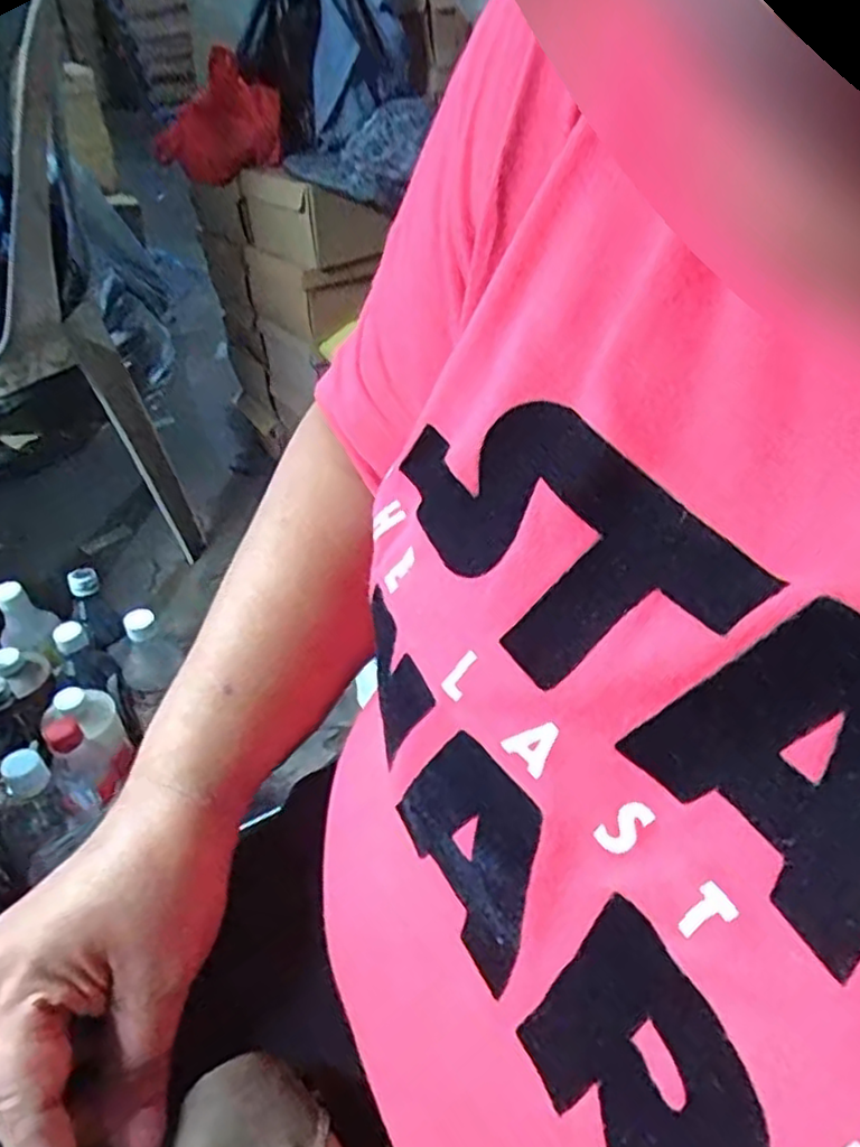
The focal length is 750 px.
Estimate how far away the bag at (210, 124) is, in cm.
105.0
